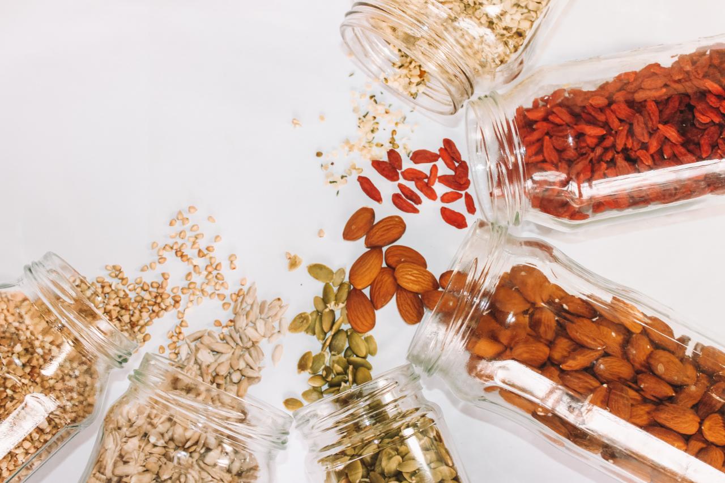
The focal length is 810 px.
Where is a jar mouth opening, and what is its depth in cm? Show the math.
Pixel: (207, 413)
Opposite edges: (134, 370), (286, 436)
Size in the image = sqrt((286 - 134)^2 + (436 - 370)^2) = 166 px
Physical size: about 7.4 cm
Depth = focal length * physical size / size in the image = 810 * 7.4 / 166 = 36.1 cm
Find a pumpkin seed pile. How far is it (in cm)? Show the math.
Pixel: (333, 340)
Opposite edges: (329, 268), (331, 394)
Size in the image = sqrt((331 - 329)^2 + (394 - 268)^2) = 126 px
Physical size: about 6.5 cm
Depth = focal length * physical size / size in the image = 810 * 6.5 / 126 = 41.8 cm
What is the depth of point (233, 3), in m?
0.429
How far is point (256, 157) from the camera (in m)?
0.427
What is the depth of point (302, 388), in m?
0.415
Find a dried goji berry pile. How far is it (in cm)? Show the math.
Pixel: (426, 182)
Opposite edges: (357, 176), (469, 186)
Size in the image = sqrt((469 - 357)^2 + (186 - 176)^2) = 112 px
Physical size: about 5.8 cm
Depth = focal length * physical size / size in the image = 810 * 5.8 / 112 = 41.9 cm
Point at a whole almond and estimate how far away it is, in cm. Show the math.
Pixel: (677, 418)
Opposite edges: (654, 410), (706, 436)
Size in the image = sqrt((706 - 654)^2 + (436 - 410)^2) = 58 px
Physical size: about 2.4 cm
Depth = focal length * physical size / size in the image = 810 * 2.4 / 58 = 33.5 cm
